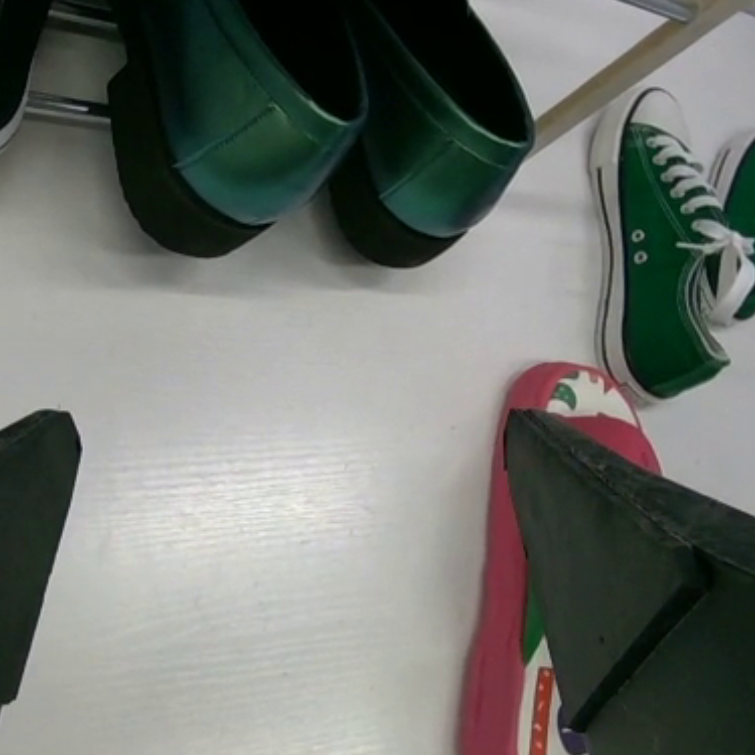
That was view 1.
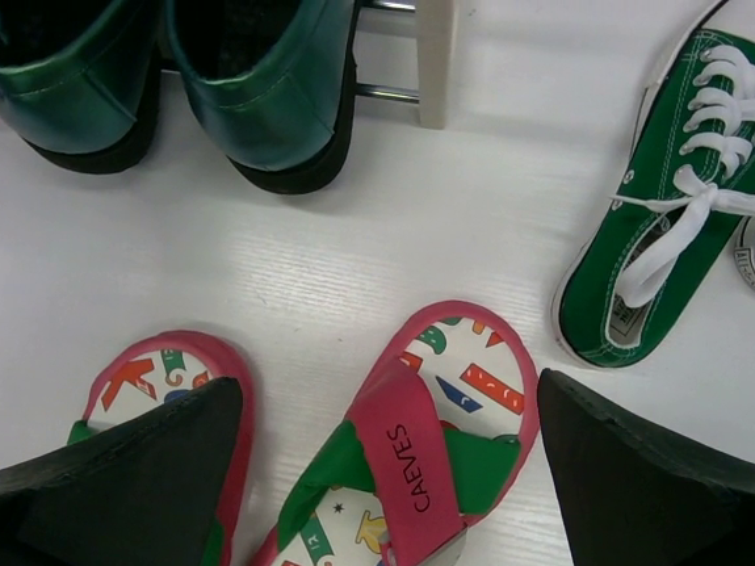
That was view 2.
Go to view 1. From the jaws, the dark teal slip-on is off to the left as seen in the photo.
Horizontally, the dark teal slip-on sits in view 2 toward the left.
